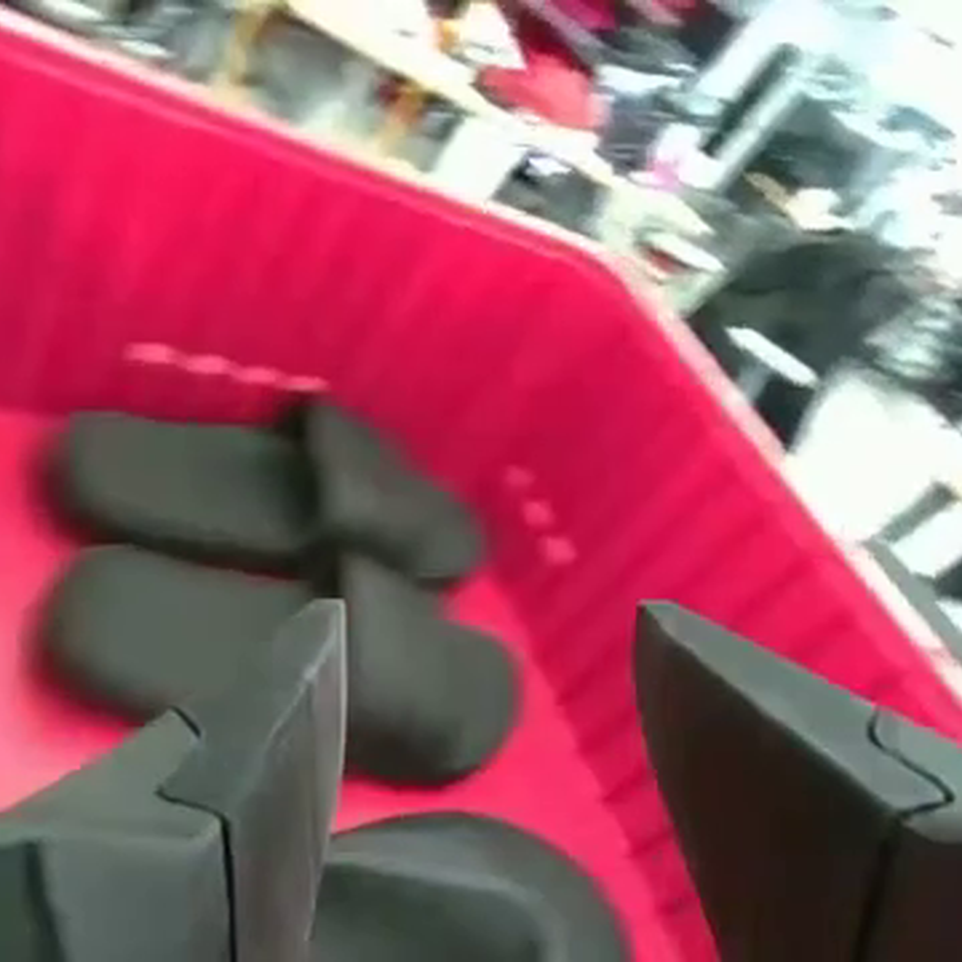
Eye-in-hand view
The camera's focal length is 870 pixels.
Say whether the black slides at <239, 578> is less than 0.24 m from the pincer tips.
no
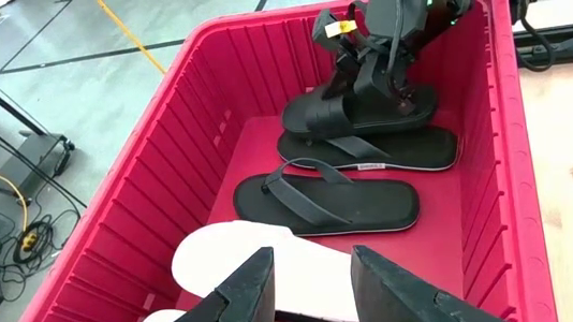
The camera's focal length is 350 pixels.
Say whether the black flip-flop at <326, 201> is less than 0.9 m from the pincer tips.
yes
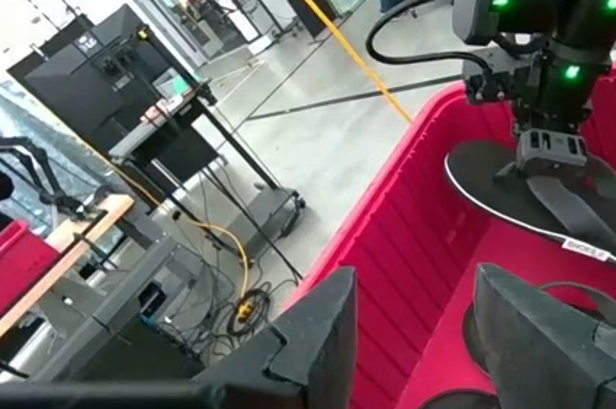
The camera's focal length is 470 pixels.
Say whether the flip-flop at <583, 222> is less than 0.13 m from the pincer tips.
no
